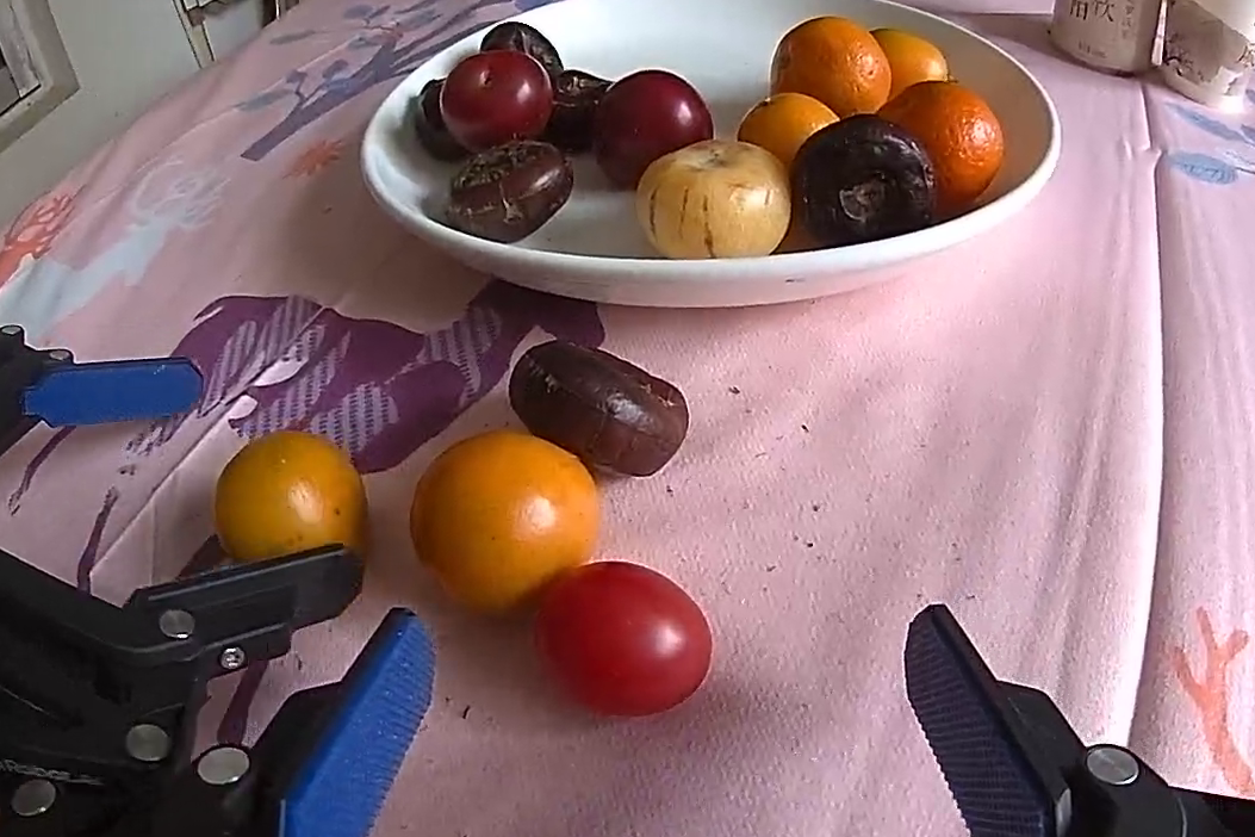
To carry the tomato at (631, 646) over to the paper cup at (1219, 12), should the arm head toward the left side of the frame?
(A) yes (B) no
B
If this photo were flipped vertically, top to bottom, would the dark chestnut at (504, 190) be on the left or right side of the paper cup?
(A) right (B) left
B
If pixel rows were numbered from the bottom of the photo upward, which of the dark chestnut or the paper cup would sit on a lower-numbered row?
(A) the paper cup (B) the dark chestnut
B
